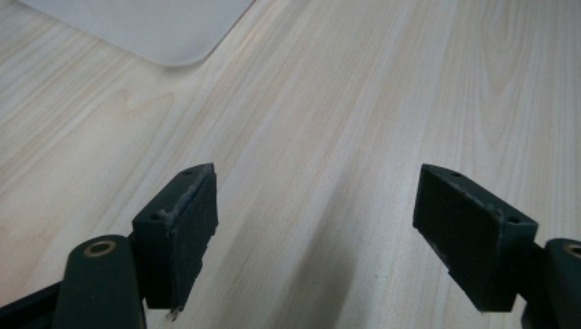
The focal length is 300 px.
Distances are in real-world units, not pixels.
Q: What is the Euclidean distance between point (511, 95) and point (547, 172)?
A: About 0.052 m.
Q: At what distance from the camera does point (329, 144) appear?
A: About 0.152 m.
Q: What is the distance between point (329, 144) and point (391, 124), measured point to point?
A: About 0.039 m.
Q: What is the depth value of point (547, 172)?
A: About 0.162 m.
